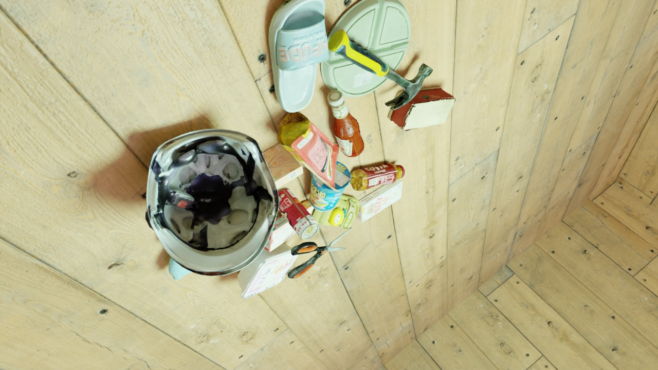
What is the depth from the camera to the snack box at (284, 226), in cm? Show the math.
Edge pixels: (304, 201), (268, 251)
Actual span across the line of sight ≈ 15.7 cm
Span in pixels = √((304 - 268)² + (251 - 201)²) = 62 px
Focal length ≈ 470 px
Distance = focal length × actual span / span in pixels = 470 × 15.7 / 62 = 119.0 cm
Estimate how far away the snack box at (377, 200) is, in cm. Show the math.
Edge pixels: (358, 213), (402, 185)
Actual span across the line of sight ≈ 15.8 cm
Span in pixels = √((402 - 358)² + (213 - 185)²) = 52 px
Distance = focal length × actual span / span in pixels = 470 × 15.8 / 52 = 142.8 cm
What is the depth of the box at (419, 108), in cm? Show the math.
Edge pixels: (388, 114), (454, 103)
Actual span across the line of sight ≈ 17.1 cm
Span in pixels = √((454 - 388)² + (114 - 103)²) = 67 px
Distance = focal length × actual span / span in pixels = 470 × 17.1 / 67 = 120.0 cm
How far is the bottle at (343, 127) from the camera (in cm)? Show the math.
Edge pixels: (335, 90), (354, 157)
Actual span across the line of sight ≈ 15.7 cm
Span in pixels = √((354 - 335)² + (157 - 90)²) = 70 px
Distance = focal length × actual span / span in pixels = 470 × 15.7 / 70 = 105.4 cm
